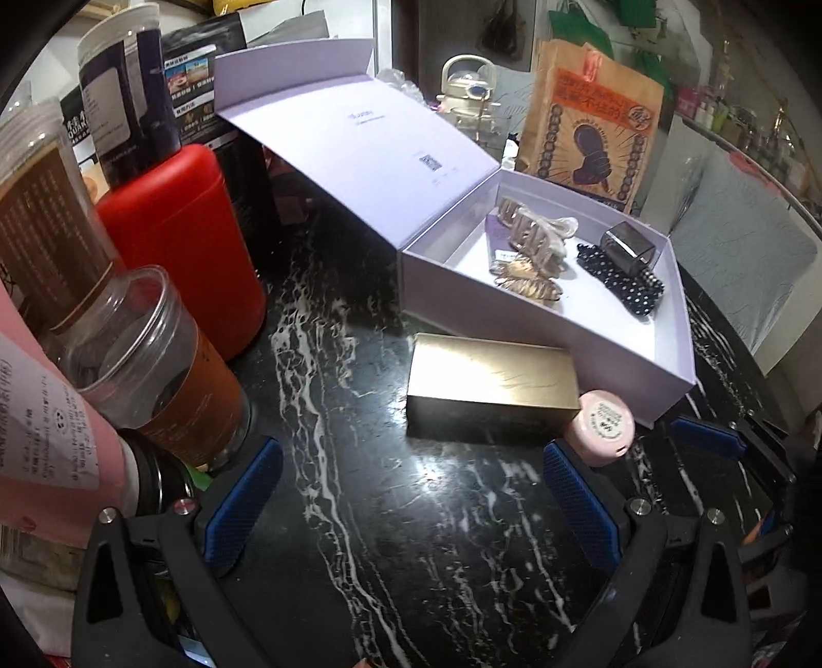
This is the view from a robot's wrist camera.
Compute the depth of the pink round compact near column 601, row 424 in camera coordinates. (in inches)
6 in
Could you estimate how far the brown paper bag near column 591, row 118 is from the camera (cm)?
23 cm
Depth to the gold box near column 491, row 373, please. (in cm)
17 cm
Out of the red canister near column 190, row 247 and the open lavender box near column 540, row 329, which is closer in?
the red canister
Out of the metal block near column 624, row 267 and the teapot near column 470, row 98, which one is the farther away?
the teapot
